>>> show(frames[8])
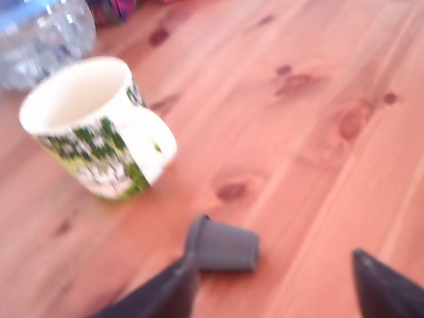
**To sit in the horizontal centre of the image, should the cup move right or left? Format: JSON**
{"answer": "right"}

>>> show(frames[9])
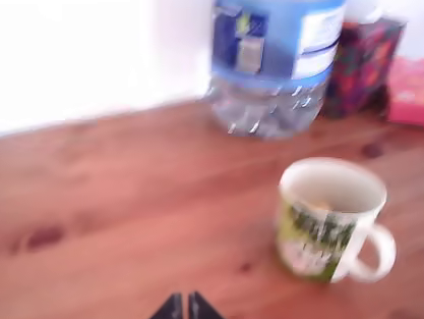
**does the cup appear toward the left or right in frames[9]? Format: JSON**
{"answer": "right"}

